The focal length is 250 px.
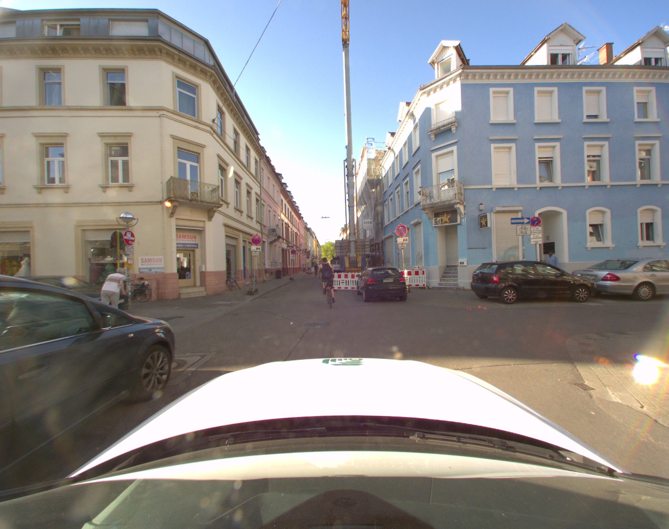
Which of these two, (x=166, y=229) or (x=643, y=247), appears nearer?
(x=166, y=229)

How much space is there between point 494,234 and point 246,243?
16478 millimetres

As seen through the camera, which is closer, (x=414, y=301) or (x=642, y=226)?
(x=414, y=301)

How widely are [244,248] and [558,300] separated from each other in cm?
1850

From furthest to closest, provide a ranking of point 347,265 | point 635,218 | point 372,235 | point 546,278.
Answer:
point 372,235
point 347,265
point 635,218
point 546,278

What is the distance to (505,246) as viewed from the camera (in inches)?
501

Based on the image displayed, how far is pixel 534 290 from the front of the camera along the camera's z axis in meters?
8.39

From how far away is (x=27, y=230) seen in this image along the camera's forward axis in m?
11.8

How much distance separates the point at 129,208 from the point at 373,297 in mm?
12189

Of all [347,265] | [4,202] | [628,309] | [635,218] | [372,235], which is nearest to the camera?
[628,309]

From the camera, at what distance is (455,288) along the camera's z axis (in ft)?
41.7

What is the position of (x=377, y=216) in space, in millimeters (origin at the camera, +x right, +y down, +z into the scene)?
(4485, -5295, 29115)

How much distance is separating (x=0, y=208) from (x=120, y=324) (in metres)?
16.8

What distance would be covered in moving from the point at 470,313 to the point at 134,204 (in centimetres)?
1485

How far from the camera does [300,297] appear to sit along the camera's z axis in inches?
482

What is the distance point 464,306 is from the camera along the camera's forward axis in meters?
8.29

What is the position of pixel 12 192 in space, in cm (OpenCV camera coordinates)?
(-1540, -327, 1179)

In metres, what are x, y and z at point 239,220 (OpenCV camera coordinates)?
(-7.00, -2.93, 17.53)

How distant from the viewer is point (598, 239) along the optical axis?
13.5 meters

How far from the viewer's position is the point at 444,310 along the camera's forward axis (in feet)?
25.0

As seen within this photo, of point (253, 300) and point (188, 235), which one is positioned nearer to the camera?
point (253, 300)

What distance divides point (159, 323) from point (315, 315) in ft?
15.9

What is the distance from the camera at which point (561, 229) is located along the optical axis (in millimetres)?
13013
